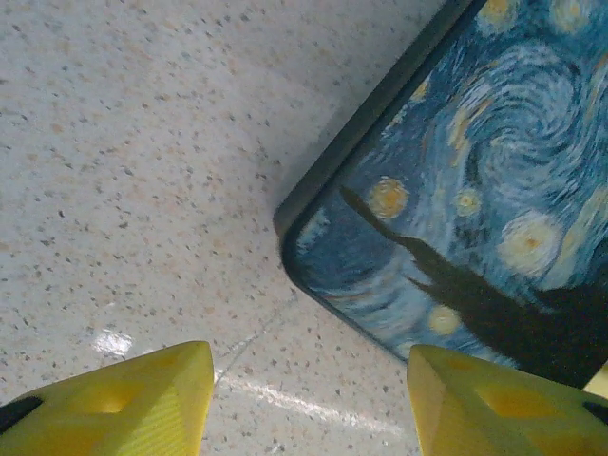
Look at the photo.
the starry-night tin seen at (475, 190) lateral side relative to the gripper = right
the starry-night tin seen at (475, 190) forward separation from the gripper tips along the approach axis = 4.9 cm
Image up/down needed from the tool axis for the starry-night tin seen at (475, 190) = up
